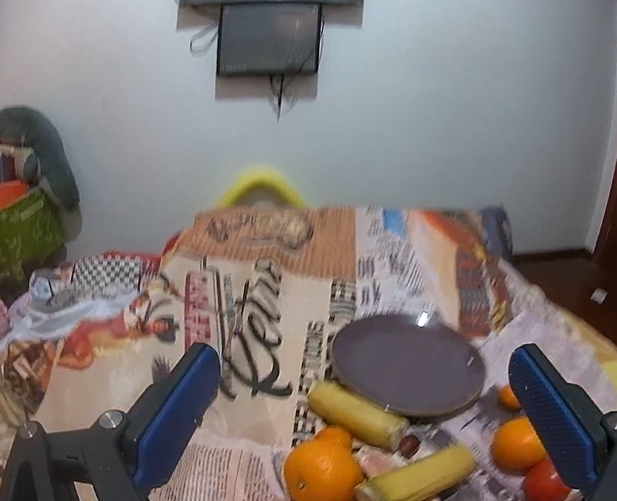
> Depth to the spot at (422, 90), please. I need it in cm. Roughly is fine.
Around 135cm.
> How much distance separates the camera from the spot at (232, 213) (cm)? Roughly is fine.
Approximately 73cm.
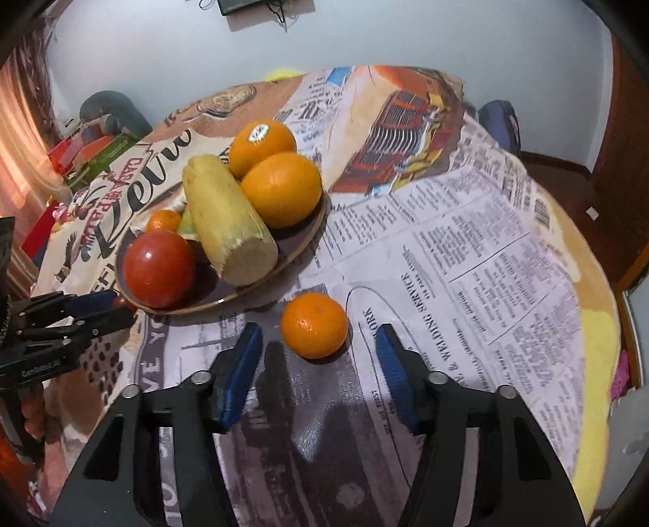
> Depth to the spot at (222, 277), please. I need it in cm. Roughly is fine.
Around 12cm.
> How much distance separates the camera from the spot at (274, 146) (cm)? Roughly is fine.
Approximately 19cm.
